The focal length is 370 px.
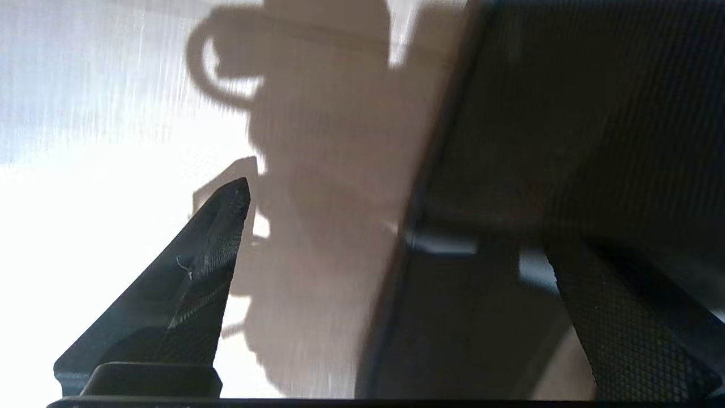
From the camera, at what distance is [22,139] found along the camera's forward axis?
0.129 metres

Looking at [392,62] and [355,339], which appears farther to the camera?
[355,339]

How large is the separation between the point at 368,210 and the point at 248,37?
0.247ft

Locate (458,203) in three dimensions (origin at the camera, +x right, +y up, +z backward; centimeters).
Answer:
(3.4, 0.0, -13.0)

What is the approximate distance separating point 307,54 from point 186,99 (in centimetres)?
4.6

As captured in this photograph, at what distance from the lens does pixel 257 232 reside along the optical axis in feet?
0.468

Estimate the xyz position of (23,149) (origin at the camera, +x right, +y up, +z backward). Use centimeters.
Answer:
(-12.2, 1.9, -13.0)

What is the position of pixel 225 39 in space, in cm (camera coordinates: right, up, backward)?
(-4.8, 5.7, -12.5)

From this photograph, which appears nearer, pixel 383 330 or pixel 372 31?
pixel 372 31

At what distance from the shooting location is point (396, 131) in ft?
0.445

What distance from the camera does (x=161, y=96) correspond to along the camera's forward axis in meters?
0.129

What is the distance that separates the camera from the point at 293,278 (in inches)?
5.85

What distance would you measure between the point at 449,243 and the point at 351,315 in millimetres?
53

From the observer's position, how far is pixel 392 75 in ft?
0.432

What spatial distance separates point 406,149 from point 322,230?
0.046 meters

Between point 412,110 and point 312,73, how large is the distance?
0.038 metres

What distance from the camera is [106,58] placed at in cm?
12.5

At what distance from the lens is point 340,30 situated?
0.127 meters

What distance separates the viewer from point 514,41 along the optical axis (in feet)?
0.380

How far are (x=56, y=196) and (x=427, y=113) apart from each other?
5.54 inches
